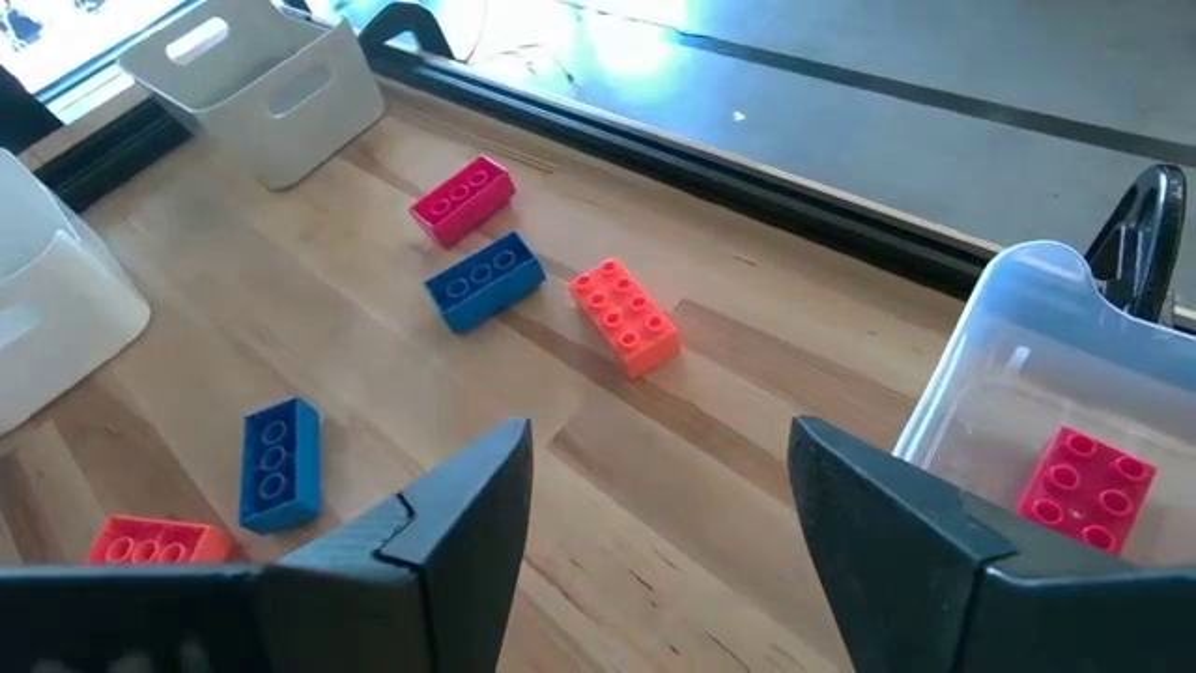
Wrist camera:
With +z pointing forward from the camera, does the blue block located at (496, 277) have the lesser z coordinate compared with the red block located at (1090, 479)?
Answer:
no
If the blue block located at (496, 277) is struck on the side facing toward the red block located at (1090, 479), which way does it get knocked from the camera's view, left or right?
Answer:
left
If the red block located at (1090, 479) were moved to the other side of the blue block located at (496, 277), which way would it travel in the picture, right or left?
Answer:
left
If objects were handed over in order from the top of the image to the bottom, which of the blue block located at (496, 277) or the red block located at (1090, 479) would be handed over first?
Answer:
the blue block
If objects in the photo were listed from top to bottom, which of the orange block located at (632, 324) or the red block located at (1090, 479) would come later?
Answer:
the red block
